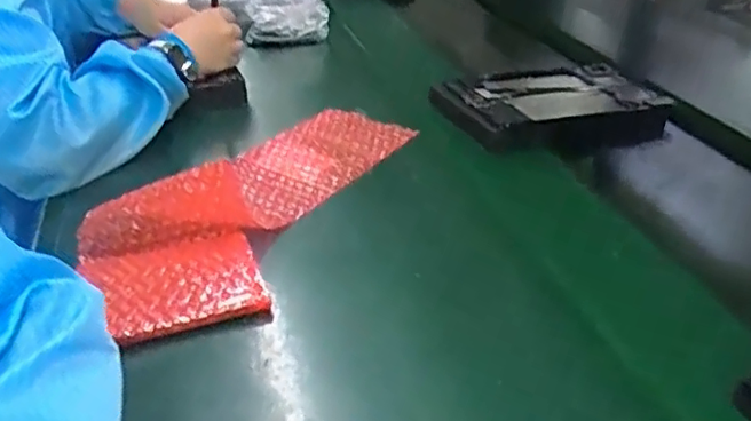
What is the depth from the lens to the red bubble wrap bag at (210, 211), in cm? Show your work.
Edges: (80, 274), (418, 133)
Physical size parallel to the image plane ~ 32.0 cm
Size in the image = sqrt((418 - 80)**2 + (274 - 133)**2) = 366 px
Focal length ~ 670 px
Distance = focal length * physical size / size in the image = 670 * 32.0 / 366 = 58.6 cm
